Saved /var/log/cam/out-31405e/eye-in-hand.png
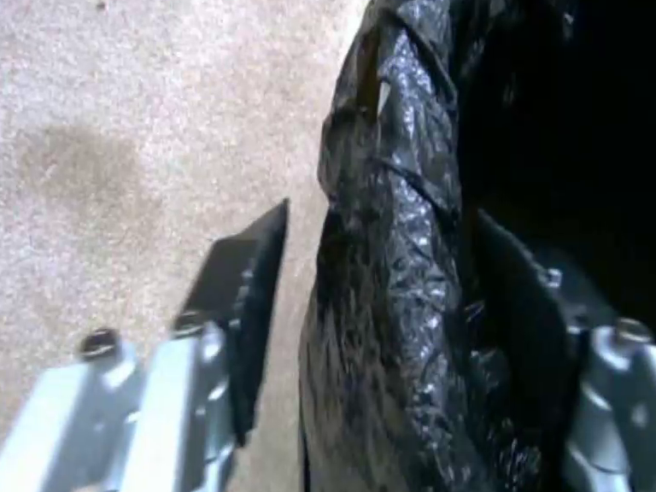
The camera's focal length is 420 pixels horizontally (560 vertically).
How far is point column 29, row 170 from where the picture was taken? ~336 mm.
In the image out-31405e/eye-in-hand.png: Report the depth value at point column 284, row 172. ~397 mm.
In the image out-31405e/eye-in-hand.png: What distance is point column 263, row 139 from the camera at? ~399 mm.
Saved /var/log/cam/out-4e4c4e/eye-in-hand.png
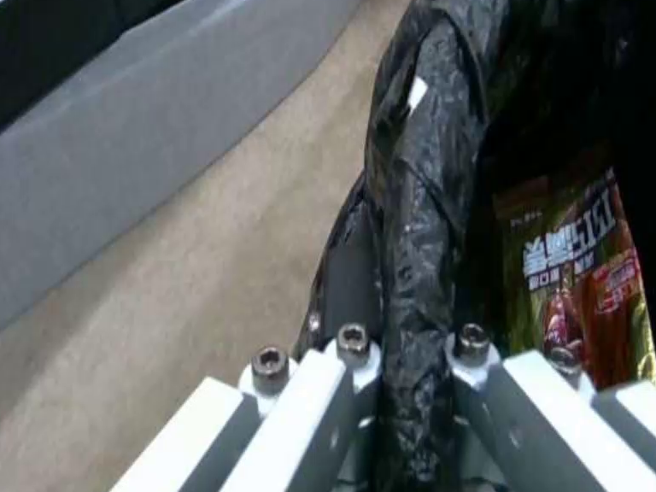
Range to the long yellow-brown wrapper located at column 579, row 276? ~204 mm.
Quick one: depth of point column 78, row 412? ~469 mm.
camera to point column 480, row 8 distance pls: ~126 mm.
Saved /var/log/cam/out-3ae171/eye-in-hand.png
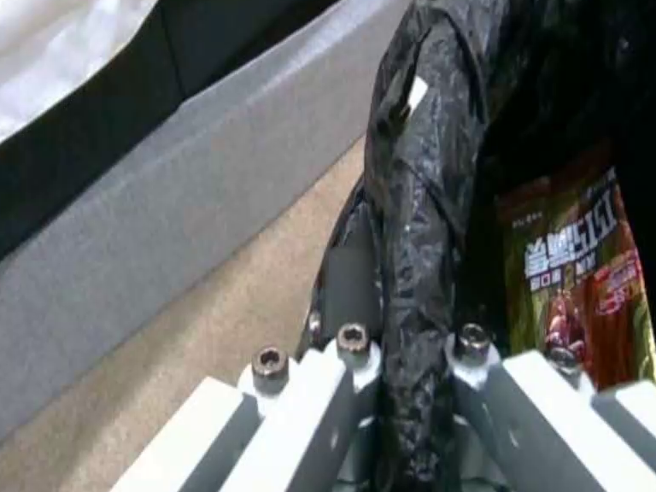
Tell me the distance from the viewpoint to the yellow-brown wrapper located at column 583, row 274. ~202 mm.
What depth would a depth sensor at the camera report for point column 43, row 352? ~460 mm.
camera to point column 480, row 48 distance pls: ~123 mm.
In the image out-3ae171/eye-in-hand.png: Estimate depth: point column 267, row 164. ~580 mm.
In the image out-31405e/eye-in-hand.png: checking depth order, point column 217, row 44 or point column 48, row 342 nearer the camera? Point column 48, row 342.
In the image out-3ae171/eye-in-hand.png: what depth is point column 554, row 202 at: ~220 mm.
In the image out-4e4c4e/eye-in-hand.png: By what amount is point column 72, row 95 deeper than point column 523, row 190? ~221 mm.
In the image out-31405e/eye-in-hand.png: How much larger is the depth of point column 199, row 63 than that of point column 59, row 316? ~83 mm.
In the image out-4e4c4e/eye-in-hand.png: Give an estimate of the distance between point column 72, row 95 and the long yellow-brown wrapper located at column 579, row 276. ~489 mm.
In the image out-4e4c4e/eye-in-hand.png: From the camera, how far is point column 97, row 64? ~475 mm.
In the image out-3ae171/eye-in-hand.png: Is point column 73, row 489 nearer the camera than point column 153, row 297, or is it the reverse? Point column 73, row 489.
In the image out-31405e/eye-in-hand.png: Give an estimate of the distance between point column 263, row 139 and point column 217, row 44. ~86 mm.
